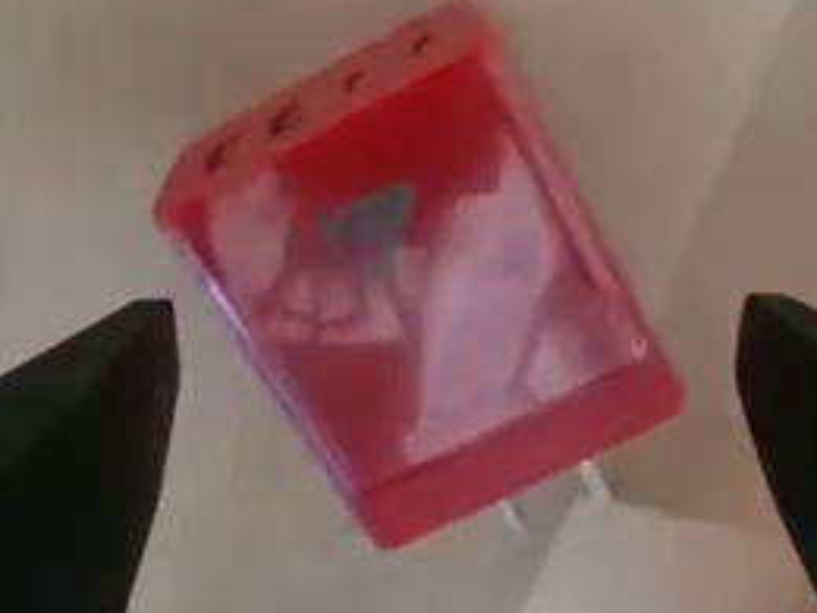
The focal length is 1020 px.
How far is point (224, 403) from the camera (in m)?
0.152
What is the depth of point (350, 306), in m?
0.111
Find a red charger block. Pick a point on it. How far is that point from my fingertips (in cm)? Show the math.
Where the fingertips would meet: at (473, 346), depth: about 10.9 cm
Red charger block: at (366, 209), depth: about 10.9 cm
Forward = object depth - fingertip depth = 10.9 - 10.9 = 0.0 cm
Right of the fingertips: about -1.1 cm
Down from the fingertips: about -1.5 cm
Straight-line distance = sqrt(forward^2 + right^2 + down^2) = sqrt(0.0^2 + (-1.1)^2 + (-1.5)^2) = 1.9 cm
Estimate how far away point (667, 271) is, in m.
0.148
